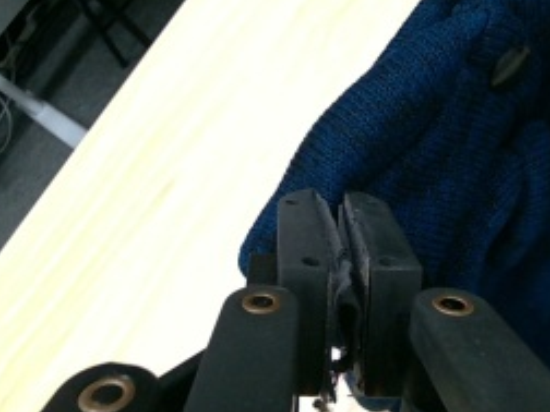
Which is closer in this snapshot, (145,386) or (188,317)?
(145,386)

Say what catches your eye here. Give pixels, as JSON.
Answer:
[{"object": "blue knit", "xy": [524, 118]}]

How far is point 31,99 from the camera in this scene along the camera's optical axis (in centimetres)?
168.4

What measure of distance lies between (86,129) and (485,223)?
166.5cm

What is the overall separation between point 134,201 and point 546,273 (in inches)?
10.58

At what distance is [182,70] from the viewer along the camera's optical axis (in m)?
0.39

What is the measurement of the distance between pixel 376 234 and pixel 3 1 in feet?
5.93

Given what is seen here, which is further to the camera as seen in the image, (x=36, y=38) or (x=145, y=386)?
(x=36, y=38)

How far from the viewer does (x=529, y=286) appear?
20.3cm

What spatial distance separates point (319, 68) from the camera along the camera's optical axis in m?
0.33

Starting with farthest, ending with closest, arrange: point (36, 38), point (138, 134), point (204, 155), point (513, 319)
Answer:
point (36, 38) → point (138, 134) → point (204, 155) → point (513, 319)

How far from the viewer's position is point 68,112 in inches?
67.31

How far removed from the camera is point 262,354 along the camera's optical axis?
0.06m

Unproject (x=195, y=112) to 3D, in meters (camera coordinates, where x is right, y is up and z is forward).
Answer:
(-0.060, 0.072, 0.363)

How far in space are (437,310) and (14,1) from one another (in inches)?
72.73

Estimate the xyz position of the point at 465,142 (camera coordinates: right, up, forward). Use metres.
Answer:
(0.051, 0.017, 0.124)

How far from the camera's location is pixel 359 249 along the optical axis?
0.09 meters

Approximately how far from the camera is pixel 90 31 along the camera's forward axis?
187.7 cm
